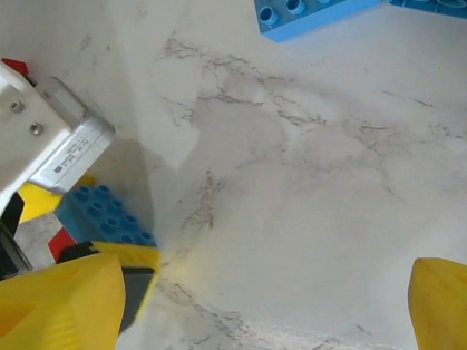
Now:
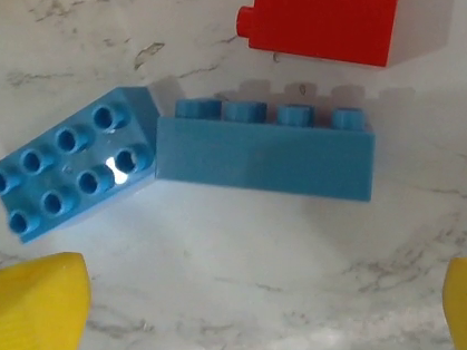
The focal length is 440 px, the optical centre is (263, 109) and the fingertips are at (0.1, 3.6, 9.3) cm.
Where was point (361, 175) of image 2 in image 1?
out of view
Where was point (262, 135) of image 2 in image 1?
out of view
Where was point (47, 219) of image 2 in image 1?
[284, 15]
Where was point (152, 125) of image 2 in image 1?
out of view
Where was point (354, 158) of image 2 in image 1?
out of view
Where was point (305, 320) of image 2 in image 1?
[446, 131]
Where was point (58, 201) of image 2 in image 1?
[297, 1]
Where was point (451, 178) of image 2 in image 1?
out of view
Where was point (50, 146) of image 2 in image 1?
out of view
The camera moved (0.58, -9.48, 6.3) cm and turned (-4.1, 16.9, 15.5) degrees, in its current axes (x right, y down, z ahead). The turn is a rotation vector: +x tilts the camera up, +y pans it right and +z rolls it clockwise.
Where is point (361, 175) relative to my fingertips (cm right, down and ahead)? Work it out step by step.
Same point in image 1: out of view, so can't triangulate
Estimated depth ≈ 11.9 cm
Right of the camera = (x - centre x) · depth / focal length = (361 - 263) · 11.9 / 440 = 2.7 cm
Down from the camera = (y - centre y) · depth / focal length = (175 - 109) · 11.9 / 440 = 1.8 cm
Offset = (right, down, depth) - fingertips = (2.7, 1.8, 11.9) - (0.1, 3.6, 9.3) = (2.6, -1.8, 2.6) cm
Between the fingers? no
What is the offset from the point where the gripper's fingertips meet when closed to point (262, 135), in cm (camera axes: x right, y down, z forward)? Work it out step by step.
Same point in image 1: out of view, so can't triangulate
Estimated depth ≈ 12.4 cm
Right of the camera = (x - centre x) · depth / focal length = (262 - 263) · 12.4 / 440 = 0.0 cm
Down from the camera = (y - centre y) · depth / focal length = (135 - 109) · 12.4 / 440 = 0.7 cm
Offset = (right, down, depth) - fingertips = (0.0, 0.7, 12.4) - (0.1, 3.6, 9.3) = (-0.1, -2.9, 3.1) cm
Between the fingers? no
